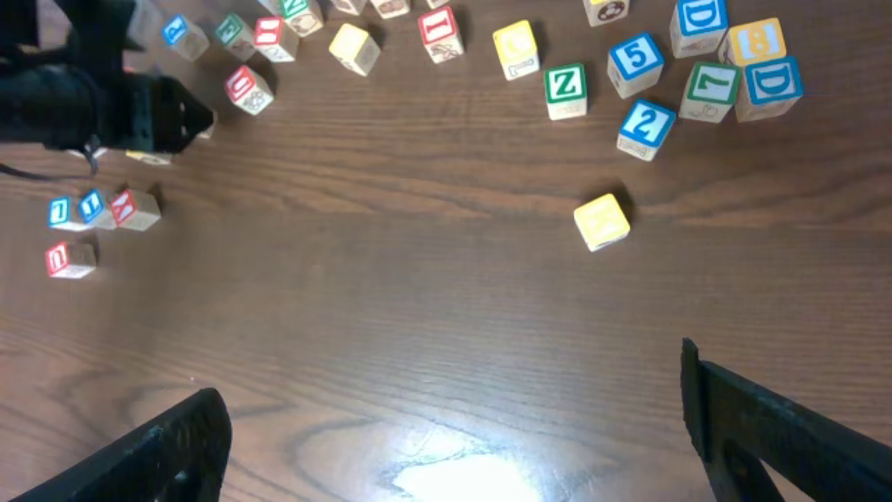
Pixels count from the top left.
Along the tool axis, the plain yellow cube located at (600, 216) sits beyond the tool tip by 0.23 m.
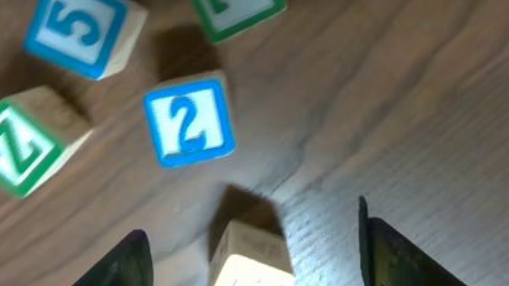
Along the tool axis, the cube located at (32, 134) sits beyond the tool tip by 0.06 m.
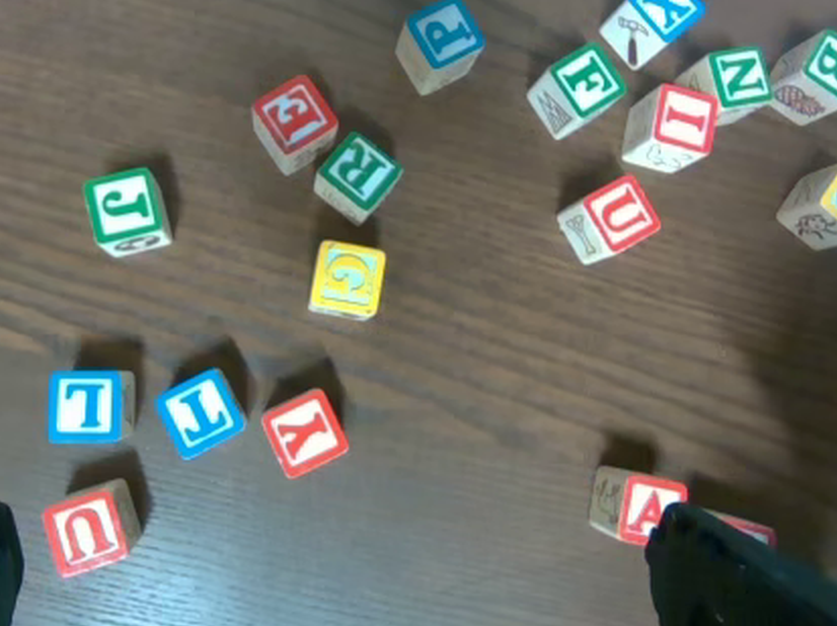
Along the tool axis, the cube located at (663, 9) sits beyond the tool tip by 0.28 m.
